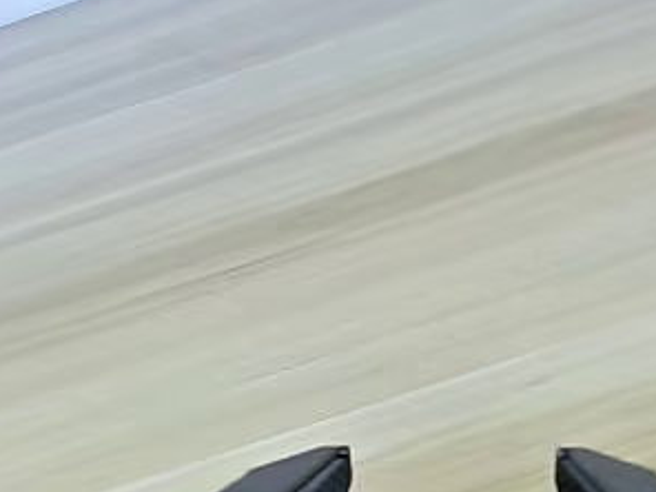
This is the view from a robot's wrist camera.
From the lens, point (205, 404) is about twenty-one centimetres away.
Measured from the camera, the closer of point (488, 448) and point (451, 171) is point (488, 448).
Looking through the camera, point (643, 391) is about sixteen centimetres away.
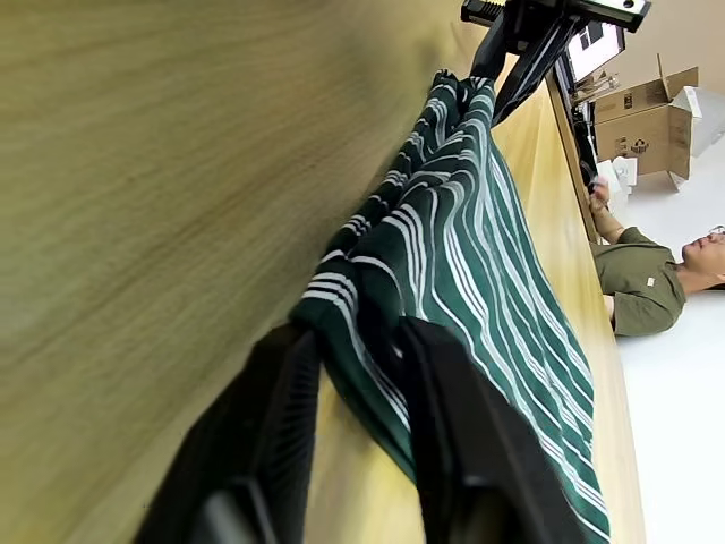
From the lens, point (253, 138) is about ten centimetres away.
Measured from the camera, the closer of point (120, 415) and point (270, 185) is point (120, 415).
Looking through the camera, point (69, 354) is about six centimetres away.
